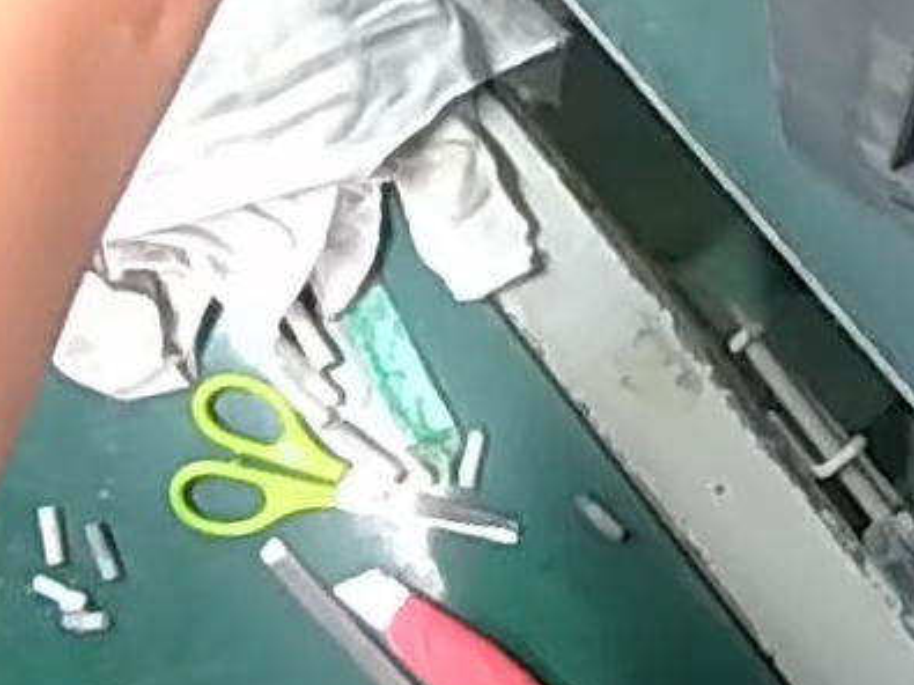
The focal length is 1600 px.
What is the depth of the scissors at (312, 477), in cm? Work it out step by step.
Opposite edges: (174, 516), (517, 523)
True span across the line of sight ≈ 12.7 cm
Span in the image = √((517 − 174)² + (523 − 516)²) = 343 px
Distance = focal length × true span / span in the image = 1600 × 12.7 / 343 = 59.2 cm
